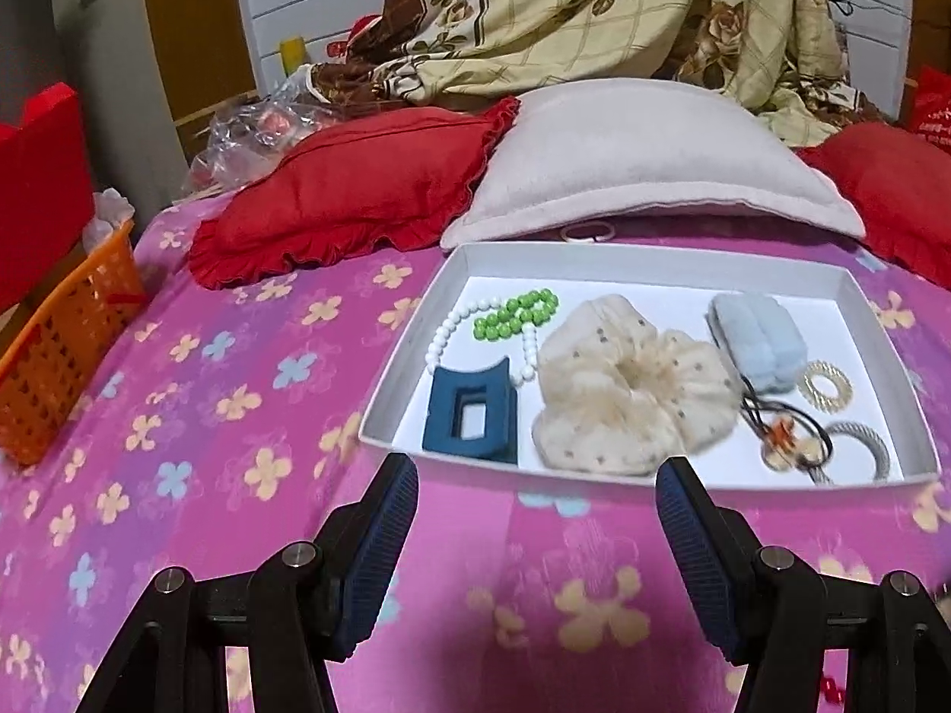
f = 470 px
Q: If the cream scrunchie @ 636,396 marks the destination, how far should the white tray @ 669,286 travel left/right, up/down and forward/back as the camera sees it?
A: 57 mm to the left, then 80 mm down, then 123 mm back
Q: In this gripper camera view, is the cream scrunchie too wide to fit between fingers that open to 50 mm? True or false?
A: true
